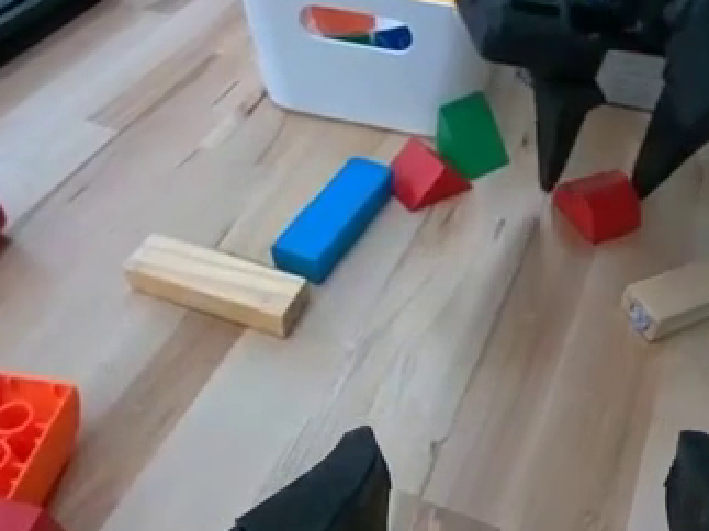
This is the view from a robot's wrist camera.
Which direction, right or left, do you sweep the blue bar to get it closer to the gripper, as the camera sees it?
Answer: Right.
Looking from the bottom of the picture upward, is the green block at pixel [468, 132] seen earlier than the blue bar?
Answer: No.
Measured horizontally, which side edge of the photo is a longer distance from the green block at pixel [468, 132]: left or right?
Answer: Left.
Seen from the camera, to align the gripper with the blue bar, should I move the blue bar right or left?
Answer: Right.
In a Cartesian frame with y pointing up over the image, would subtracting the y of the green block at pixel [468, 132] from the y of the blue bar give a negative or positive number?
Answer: Negative.
